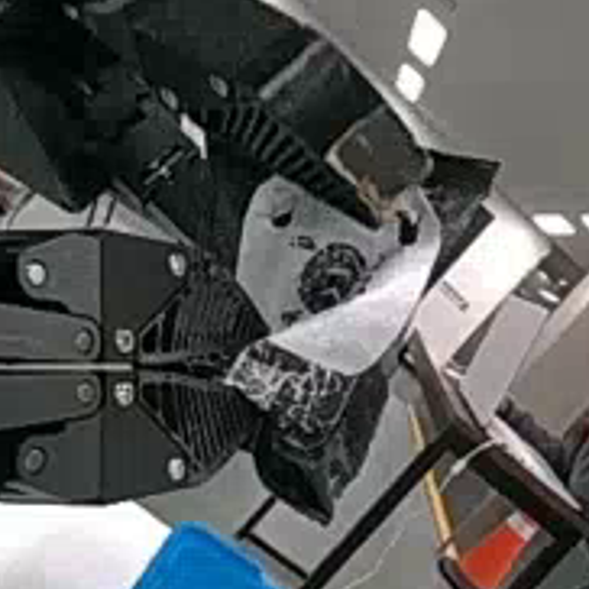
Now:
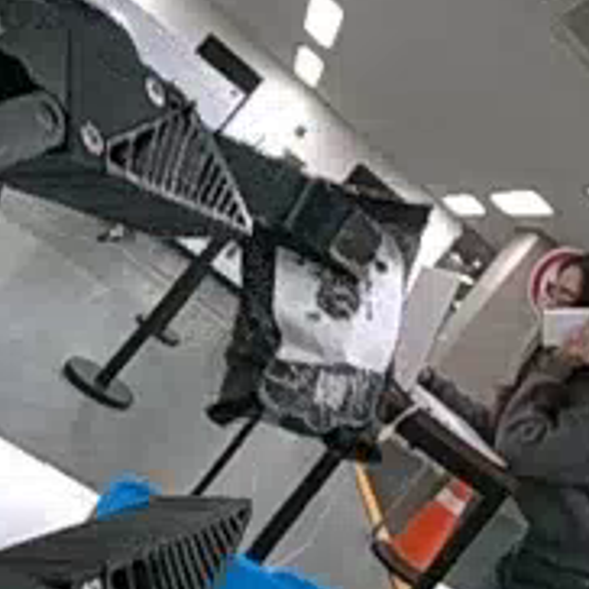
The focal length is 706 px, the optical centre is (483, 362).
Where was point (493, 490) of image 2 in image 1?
[565, 532]
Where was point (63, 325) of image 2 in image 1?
hidden
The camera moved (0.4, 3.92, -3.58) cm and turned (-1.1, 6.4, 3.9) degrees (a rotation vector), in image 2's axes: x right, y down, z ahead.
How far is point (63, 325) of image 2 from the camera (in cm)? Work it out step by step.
Same point in image 1: hidden, so can't triangulate
Depth ≈ 355.3 cm
